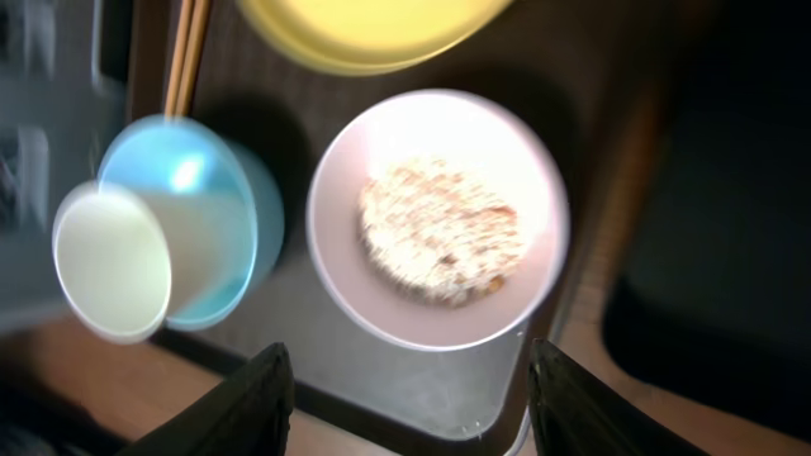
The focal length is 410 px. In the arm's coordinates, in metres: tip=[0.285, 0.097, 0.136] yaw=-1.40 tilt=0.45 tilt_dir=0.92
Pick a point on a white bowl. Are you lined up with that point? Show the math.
White bowl: at (446, 122)
Spot straight below the gripper: (482, 262)
Gap right in the picture ≈ -0.017 m
Gap up in the picture ≈ 0.075 m
Picture right, in the arm's axes = (cos(yaw), sin(yaw)) = (cos(-1.40), sin(-1.40)) = (0.170, -0.985)
Picture up, in the arm's axes = (-sin(yaw), cos(yaw)) = (0.985, 0.170)
Move = gap right * picture right + gap up * picture up = -0.017 * (0.170, -0.985) + 0.075 * (0.985, 0.170) = (0.071, 0.029) m
New position = tip + move = (0.285, 0.097) + (0.071, 0.029) = (0.356, 0.126) m
Distance to move = sqrt(0.071^2 + 0.029^2) = 0.077 m
Lined up (within 0.02 m)? 0.077 >= 0.02, so no
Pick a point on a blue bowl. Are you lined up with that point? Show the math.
Blue bowl: at (170, 157)
Spot straight below the gripper: (482, 262)
Gap right in the picture ≈ -0.185 m
Gap up in the picture ≈ 0.059 m
Picture right, in the arm's axes = (cos(yaw), sin(yaw)) = (cos(-1.40), sin(-1.40)) = (0.170, -0.985)
Picture up, in the arm's axes = (-sin(yaw), cos(yaw)) = (0.985, 0.170)
Move = gap right * picture right + gap up * picture up = -0.185 * (0.170, -0.985) + 0.059 * (0.985, 0.170) = (0.027, 0.192) m
New position = tip + move = (0.285, 0.097) + (0.027, 0.192) = (0.312, 0.289) m
Distance to move = sqrt(0.027^2 + 0.192^2) = 0.194 m
Lined up (within 0.02 m)? 0.194 >= 0.02, so no
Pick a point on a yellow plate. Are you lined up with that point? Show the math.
Yellow plate: at (350, 37)
Spot straight below the gripper: (482, 262)
Gap right in the picture ≈ -0.076 m
Gap up in the picture ≈ 0.127 m
Picture right, in the arm's axes = (cos(yaw), sin(yaw)) = (cos(-1.40), sin(-1.40)) = (0.170, -0.985)
Picture up, in the arm's axes = (-sin(yaw), cos(yaw)) = (0.985, 0.170)
Move = gap right * picture right + gap up * picture up = -0.076 * (0.170, -0.985) + 0.127 * (0.985, 0.170) = (0.112, 0.096) m
New position = tip + move = (0.285, 0.097) + (0.112, 0.096) = (0.397, 0.193) m
Distance to move = sqrt(0.112^2 + 0.096^2) = 0.148 m
Lined up (within 0.02 m)? 0.148 >= 0.02, so no
